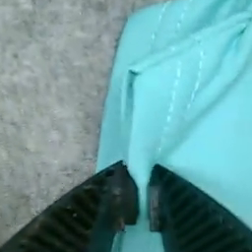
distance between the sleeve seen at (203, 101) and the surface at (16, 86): 5.8 cm
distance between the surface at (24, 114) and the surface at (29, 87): 1.0 cm
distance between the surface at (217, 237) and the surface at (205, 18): 6.1 cm
